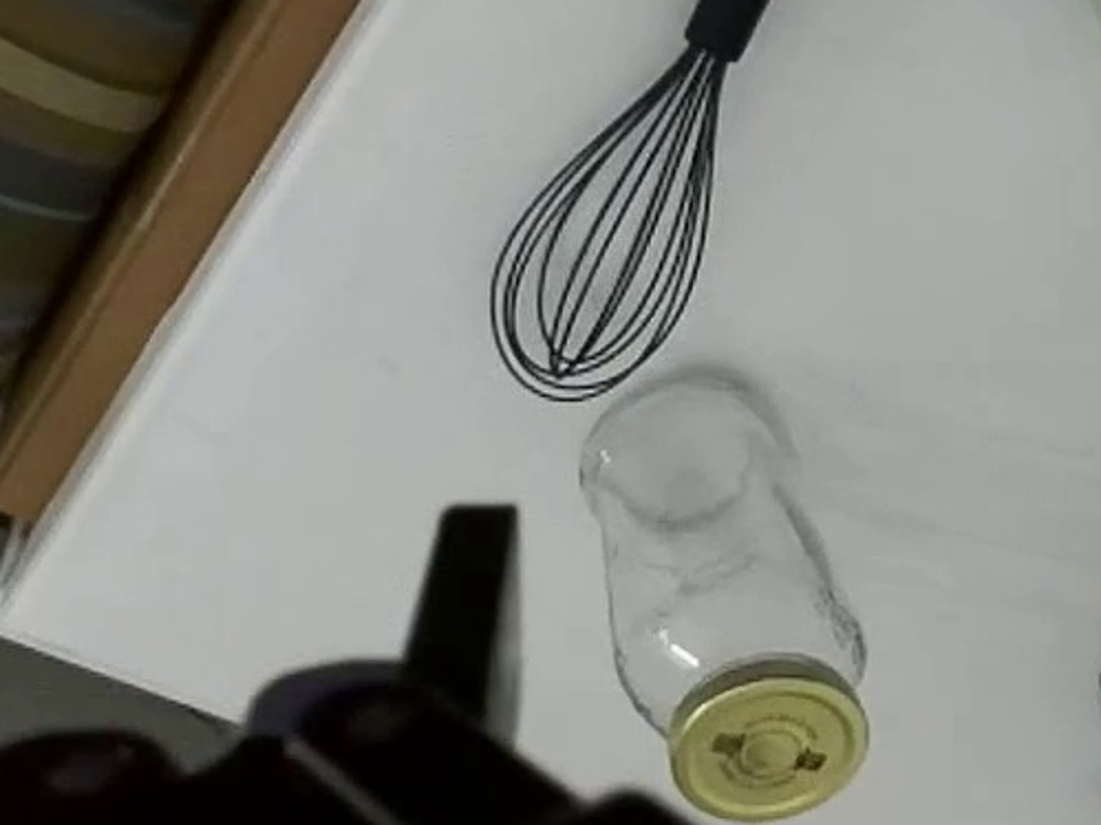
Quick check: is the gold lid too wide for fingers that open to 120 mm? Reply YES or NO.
NO
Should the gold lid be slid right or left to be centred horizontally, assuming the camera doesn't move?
left
